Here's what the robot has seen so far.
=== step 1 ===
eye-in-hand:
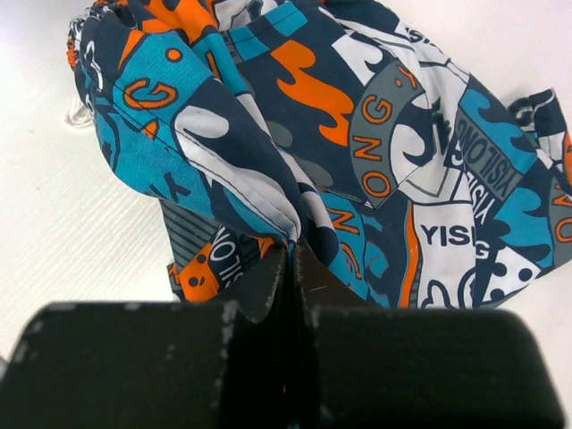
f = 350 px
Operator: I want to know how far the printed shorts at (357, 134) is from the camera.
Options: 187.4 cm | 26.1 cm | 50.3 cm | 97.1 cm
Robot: 26.1 cm
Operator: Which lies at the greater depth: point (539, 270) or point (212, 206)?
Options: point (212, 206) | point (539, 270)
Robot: point (539, 270)
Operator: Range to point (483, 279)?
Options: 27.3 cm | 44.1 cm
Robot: 27.3 cm
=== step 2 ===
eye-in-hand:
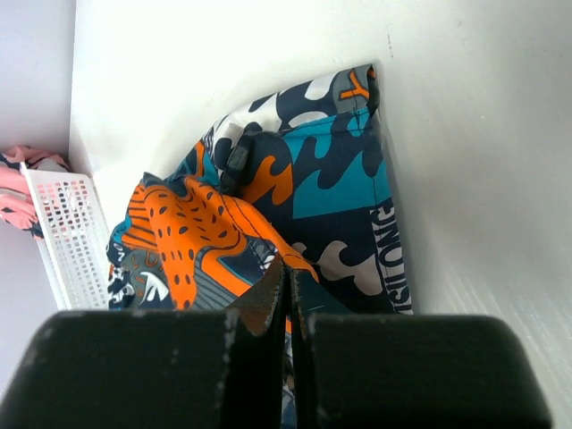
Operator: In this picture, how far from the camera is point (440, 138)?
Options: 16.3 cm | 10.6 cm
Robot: 16.3 cm
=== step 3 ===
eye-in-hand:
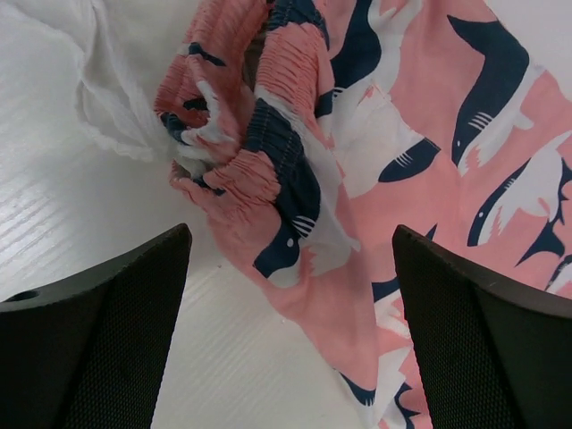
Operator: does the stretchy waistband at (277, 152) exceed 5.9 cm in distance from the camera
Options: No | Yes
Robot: Yes
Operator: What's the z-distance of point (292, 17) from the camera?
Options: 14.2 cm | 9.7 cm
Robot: 14.2 cm
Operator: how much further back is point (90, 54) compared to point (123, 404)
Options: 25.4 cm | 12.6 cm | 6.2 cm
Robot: 6.2 cm
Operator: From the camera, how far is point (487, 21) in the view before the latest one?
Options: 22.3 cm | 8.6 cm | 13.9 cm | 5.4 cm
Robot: 13.9 cm
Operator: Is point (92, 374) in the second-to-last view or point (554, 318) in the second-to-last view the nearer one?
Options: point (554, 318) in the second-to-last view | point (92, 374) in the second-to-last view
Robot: point (92, 374) in the second-to-last view
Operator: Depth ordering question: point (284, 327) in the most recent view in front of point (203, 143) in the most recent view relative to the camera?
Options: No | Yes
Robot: No
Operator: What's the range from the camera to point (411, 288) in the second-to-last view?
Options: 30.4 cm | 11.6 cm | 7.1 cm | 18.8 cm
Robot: 18.8 cm
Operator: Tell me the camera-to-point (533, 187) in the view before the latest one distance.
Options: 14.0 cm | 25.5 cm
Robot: 14.0 cm
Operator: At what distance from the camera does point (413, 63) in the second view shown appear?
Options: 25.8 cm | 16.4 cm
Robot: 16.4 cm
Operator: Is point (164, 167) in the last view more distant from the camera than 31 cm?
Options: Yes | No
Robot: No
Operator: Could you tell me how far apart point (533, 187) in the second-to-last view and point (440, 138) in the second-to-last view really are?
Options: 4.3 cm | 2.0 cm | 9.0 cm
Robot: 4.3 cm
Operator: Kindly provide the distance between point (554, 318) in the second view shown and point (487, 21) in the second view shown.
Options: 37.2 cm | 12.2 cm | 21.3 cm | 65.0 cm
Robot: 12.2 cm
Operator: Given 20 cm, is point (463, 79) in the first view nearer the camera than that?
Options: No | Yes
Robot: No
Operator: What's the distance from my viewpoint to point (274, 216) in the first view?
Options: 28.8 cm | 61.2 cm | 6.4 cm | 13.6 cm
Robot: 13.6 cm
